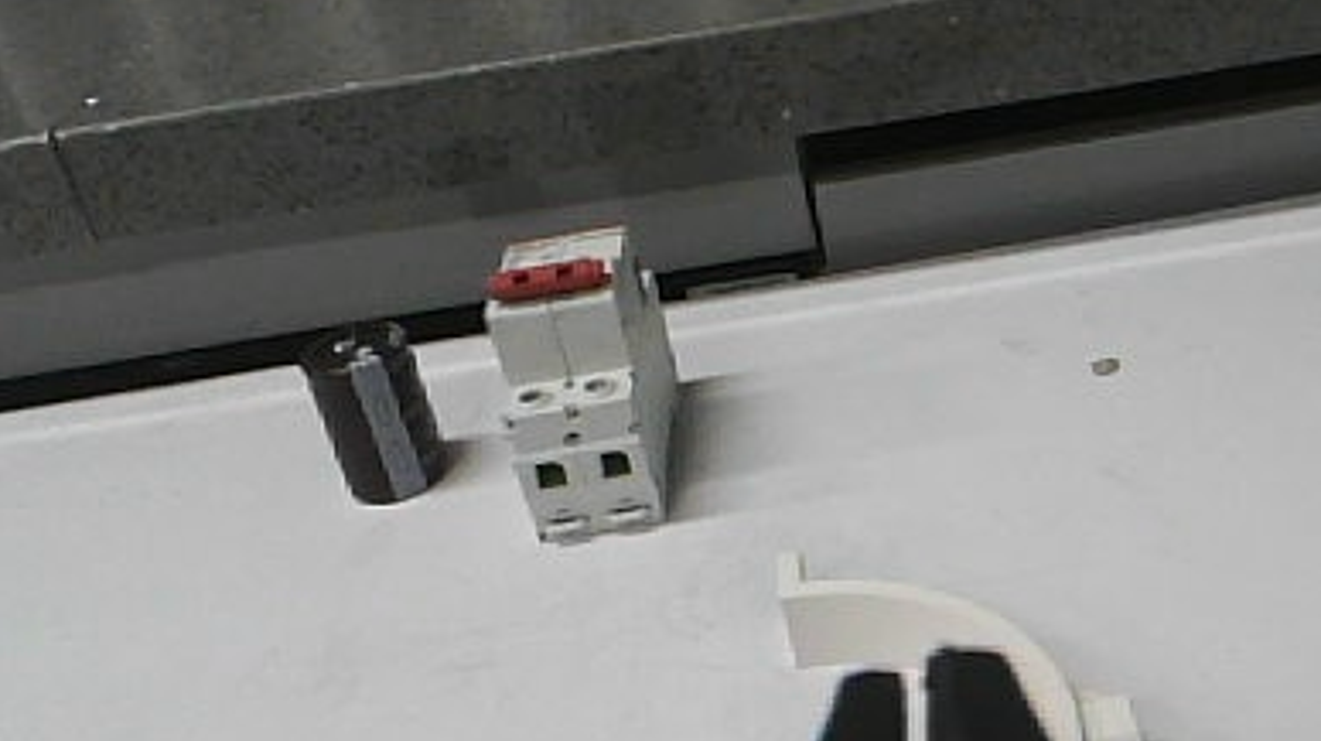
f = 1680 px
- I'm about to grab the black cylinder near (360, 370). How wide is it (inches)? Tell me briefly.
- It's about 1 inch across.
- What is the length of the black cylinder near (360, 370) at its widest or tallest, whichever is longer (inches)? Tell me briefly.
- 2 inches.
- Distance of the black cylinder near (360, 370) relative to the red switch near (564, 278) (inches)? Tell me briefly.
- I'd say 3 inches.
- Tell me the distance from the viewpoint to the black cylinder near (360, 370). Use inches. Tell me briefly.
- Roughly 19 inches from the viewpoint.
